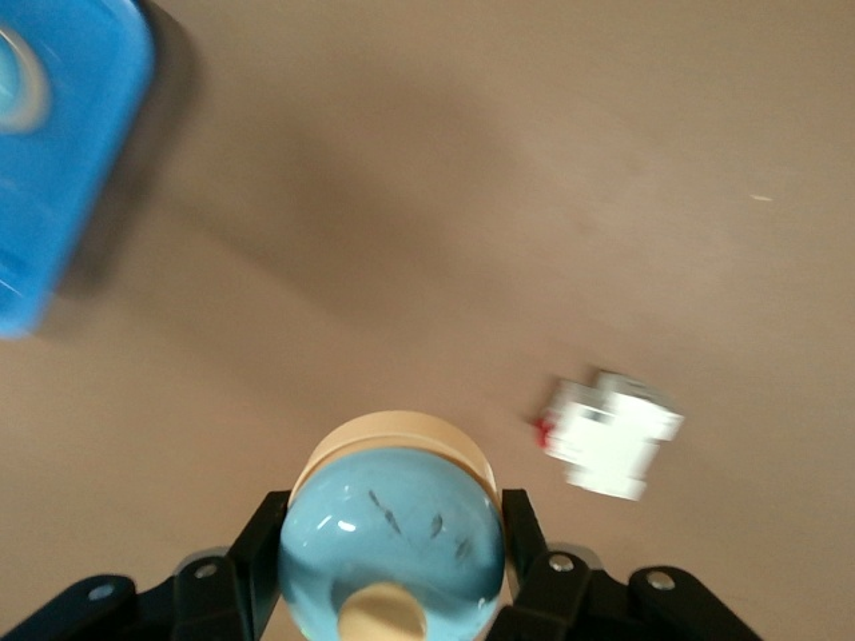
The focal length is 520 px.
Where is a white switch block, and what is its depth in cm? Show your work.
Location: (611, 433)
Endpoints: (571, 484), (632, 379)
Apparent span = √((632 − 571)² + (484 − 379)²) = 121 px
Actual span ≈ 8.5 cm
Depth = focal length × actual span / apparent span = 520 × 8.5 / 121 = 36.5 cm
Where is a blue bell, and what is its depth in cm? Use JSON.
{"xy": [389, 508], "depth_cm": 12.1}
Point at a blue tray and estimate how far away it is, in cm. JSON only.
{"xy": [60, 160], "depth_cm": 35.4}
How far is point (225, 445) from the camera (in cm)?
42.1
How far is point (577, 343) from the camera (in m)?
0.365
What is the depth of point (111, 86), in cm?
33.4
